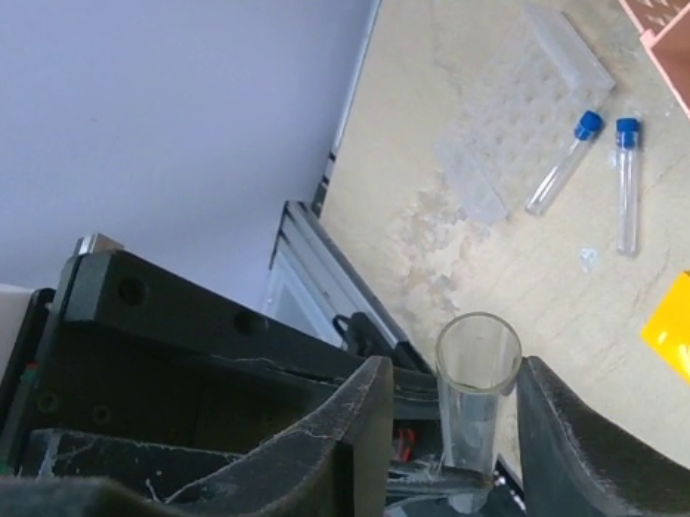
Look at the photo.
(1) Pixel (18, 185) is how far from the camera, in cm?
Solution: 65.4 cm
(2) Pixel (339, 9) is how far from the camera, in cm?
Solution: 67.9 cm
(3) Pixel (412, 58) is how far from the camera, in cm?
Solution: 57.8 cm
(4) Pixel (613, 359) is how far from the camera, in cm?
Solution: 39.3 cm
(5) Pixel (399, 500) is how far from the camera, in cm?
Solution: 20.2 cm
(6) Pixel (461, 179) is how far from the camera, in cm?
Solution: 52.2 cm
